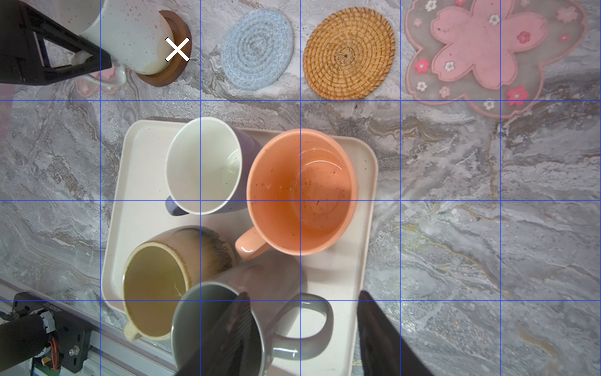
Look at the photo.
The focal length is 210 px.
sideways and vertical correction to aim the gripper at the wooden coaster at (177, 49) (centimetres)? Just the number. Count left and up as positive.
(18.5, 11.4)
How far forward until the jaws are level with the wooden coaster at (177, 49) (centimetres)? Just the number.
31.1
